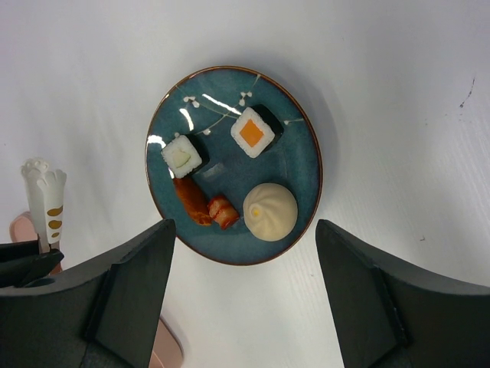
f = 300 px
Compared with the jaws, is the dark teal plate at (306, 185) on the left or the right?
Right.
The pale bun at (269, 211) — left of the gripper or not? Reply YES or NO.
NO.
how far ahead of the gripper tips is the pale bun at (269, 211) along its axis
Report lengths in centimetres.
8.6 centimetres.
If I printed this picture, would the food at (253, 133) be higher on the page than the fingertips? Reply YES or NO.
YES.
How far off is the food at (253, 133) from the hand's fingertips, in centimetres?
16.1 centimetres.
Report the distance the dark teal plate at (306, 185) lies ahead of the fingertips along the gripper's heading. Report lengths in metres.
0.109 metres.
